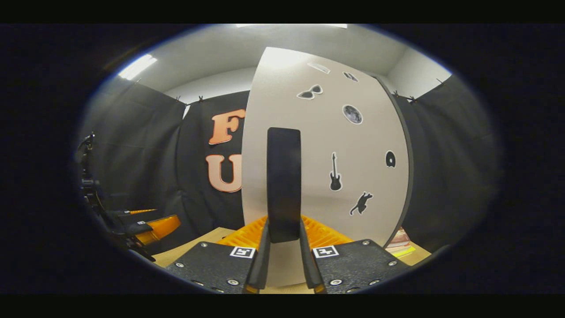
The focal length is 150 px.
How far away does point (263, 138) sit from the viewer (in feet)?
0.510

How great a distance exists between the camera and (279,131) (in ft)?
0.407

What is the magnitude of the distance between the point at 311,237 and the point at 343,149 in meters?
0.132

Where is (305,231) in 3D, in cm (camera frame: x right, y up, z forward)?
(1.8, -6.6, 10.6)

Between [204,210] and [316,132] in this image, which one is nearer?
[316,132]

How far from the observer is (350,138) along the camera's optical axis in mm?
179

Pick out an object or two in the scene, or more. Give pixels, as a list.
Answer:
- white cabinet door [353, 185]

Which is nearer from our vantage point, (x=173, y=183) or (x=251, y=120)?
(x=251, y=120)

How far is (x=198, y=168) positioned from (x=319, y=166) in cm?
70.1

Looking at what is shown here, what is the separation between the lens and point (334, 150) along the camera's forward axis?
17.2 centimetres

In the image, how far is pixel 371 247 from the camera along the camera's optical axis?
5.8 cm

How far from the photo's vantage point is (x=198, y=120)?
27.61 inches

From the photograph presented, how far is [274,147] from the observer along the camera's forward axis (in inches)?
4.83

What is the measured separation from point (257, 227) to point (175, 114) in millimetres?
986

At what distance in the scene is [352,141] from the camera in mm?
179

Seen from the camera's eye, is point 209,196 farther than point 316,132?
Yes

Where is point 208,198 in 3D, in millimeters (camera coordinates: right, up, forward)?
(-394, -213, 638)

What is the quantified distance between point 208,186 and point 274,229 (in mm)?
652
